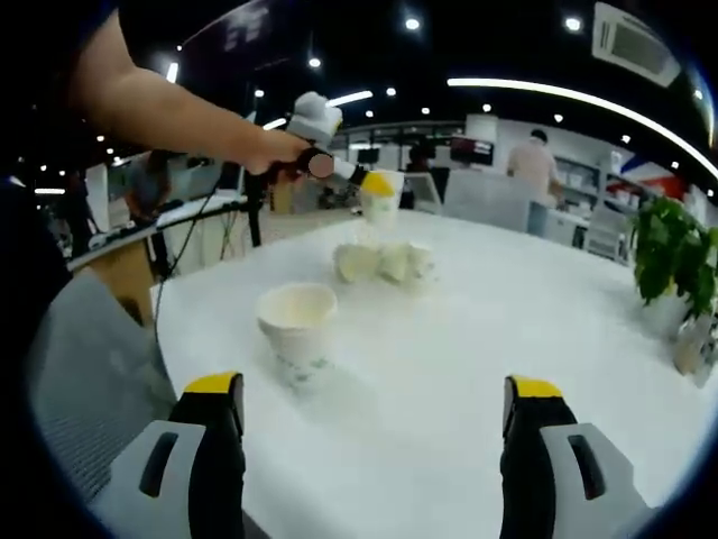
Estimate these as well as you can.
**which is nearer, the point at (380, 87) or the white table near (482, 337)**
white table near (482, 337)

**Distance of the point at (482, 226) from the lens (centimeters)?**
100.9

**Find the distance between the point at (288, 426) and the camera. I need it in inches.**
7.0

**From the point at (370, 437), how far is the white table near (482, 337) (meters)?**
0.210

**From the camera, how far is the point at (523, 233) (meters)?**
0.931

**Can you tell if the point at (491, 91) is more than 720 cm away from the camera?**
No

